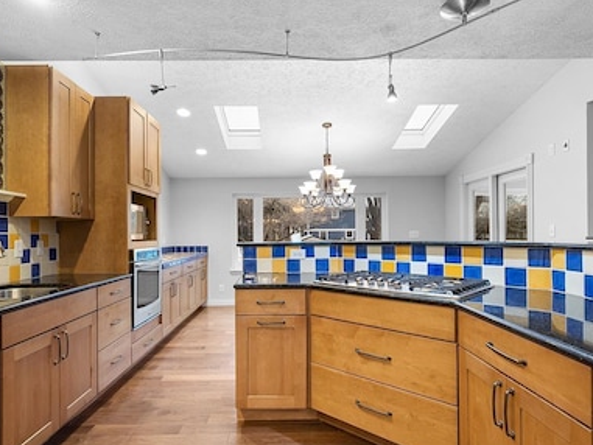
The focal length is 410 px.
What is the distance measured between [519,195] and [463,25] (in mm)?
3726

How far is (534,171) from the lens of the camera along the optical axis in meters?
4.60

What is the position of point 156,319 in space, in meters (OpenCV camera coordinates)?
(-1.33, 0.93, 3.80)

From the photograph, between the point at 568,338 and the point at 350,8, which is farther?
the point at 350,8

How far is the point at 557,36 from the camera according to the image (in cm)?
243

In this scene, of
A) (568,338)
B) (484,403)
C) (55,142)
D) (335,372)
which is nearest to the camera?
(568,338)

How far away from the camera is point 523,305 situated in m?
1.67

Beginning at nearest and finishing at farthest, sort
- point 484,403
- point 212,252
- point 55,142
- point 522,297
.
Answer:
1. point 484,403
2. point 522,297
3. point 55,142
4. point 212,252

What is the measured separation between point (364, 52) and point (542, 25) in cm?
95

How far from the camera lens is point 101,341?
2.62 m

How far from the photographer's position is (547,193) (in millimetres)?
4345

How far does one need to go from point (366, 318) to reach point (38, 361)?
163cm

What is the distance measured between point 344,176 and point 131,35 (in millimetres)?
5027

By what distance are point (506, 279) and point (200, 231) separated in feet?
17.7

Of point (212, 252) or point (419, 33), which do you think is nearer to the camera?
point (419, 33)

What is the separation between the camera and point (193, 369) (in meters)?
3.37

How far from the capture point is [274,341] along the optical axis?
7.85ft

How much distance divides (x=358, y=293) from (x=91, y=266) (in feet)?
7.37

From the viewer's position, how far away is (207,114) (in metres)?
4.97

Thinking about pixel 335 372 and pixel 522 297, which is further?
pixel 335 372

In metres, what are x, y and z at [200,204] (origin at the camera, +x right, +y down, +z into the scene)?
(-1.64, -0.29, 6.89)

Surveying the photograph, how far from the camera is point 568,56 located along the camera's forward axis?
277 centimetres

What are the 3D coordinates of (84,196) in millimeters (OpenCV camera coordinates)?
(-1637, -192, 3108)
